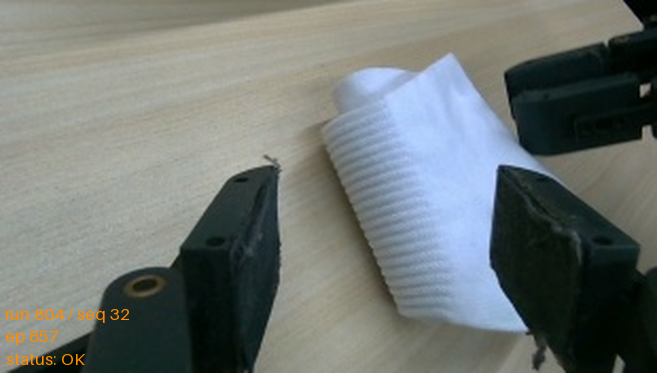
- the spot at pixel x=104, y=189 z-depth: 13.5 cm
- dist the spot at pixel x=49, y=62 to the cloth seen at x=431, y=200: 12.6 cm
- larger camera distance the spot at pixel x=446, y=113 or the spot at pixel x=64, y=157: the spot at pixel x=446, y=113
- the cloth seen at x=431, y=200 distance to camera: 14.6 cm
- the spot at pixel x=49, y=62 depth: 14.4 cm
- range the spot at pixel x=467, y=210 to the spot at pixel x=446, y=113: 3.6 cm
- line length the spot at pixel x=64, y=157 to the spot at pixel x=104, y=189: 1.4 cm
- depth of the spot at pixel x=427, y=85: 15.8 cm
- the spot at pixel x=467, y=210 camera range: 14.8 cm
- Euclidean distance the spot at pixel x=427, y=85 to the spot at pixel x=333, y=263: 7.0 cm
